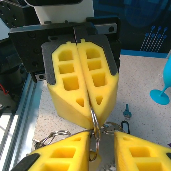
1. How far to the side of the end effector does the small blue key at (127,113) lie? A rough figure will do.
I'd say 82 mm to the right.
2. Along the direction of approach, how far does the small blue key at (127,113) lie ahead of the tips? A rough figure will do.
277 mm or so.
